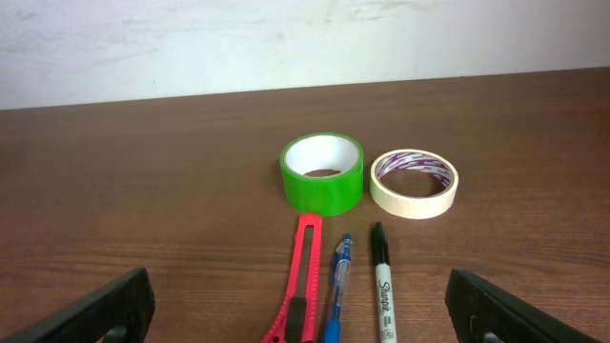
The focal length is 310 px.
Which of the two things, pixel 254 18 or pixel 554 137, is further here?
pixel 254 18

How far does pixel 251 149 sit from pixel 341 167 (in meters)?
0.146

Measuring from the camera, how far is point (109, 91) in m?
0.627

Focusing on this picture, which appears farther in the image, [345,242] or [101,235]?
[101,235]

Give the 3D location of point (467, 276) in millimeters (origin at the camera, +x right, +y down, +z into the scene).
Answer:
(46, 30, 86)

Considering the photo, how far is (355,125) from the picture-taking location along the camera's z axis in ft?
1.555

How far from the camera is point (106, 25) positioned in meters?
0.546

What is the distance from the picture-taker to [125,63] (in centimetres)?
58.8

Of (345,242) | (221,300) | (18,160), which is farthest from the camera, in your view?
(18,160)

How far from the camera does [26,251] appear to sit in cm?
33.4

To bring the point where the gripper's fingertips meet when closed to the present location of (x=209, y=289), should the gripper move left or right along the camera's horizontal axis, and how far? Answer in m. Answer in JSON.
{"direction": "left", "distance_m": 0.083}

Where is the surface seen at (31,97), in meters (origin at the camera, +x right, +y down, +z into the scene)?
(-0.568, -0.153, 0.644)

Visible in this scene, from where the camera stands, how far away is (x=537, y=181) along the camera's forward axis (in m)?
0.341

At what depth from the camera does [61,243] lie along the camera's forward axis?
33.8cm

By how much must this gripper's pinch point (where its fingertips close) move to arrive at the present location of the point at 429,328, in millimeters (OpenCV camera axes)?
(96, 84, 136)

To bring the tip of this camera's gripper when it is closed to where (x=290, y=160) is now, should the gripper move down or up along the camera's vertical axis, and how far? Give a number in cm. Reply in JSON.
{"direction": "up", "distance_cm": 4.6}

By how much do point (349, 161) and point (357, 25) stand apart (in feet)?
0.968

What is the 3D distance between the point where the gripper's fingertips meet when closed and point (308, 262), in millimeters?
195

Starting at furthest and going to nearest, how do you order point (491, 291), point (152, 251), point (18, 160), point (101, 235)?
point (18, 160) → point (101, 235) → point (152, 251) → point (491, 291)

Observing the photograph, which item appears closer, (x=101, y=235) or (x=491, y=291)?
(x=491, y=291)

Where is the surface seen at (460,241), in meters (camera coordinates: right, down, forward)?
(0.149, 0.067, 0.289)

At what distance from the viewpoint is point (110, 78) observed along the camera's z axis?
60.9 centimetres

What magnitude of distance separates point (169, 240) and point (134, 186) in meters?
0.127

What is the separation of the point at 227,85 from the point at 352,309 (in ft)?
1.609

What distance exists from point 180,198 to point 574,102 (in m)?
0.587

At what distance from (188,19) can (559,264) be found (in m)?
0.604

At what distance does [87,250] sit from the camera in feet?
1.073
